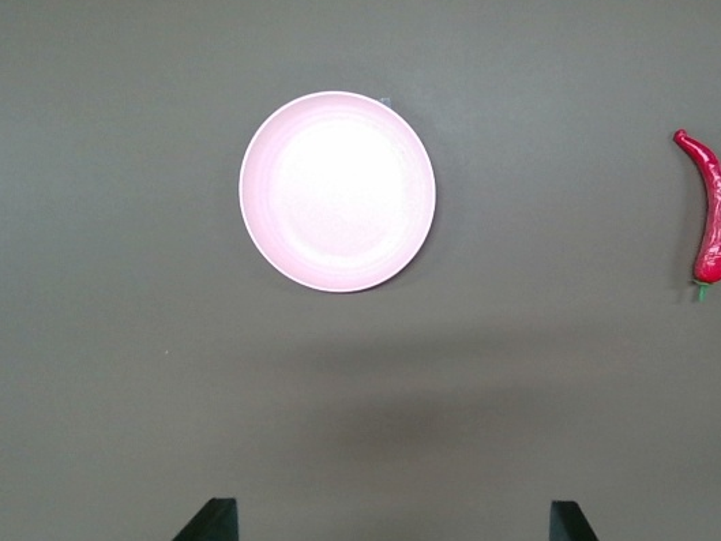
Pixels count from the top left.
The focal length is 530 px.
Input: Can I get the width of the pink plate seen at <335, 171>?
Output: 19.4 centimeters
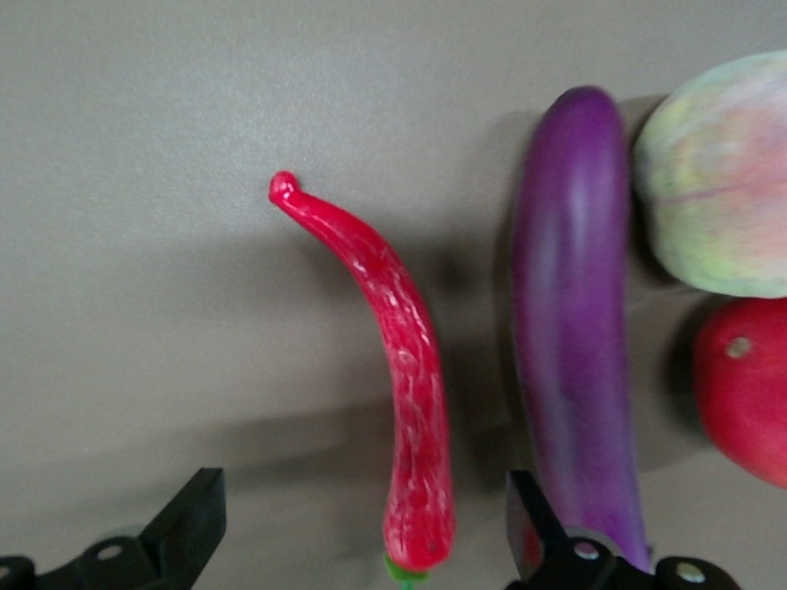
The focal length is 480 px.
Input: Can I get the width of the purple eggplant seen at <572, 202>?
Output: 3.6 centimeters
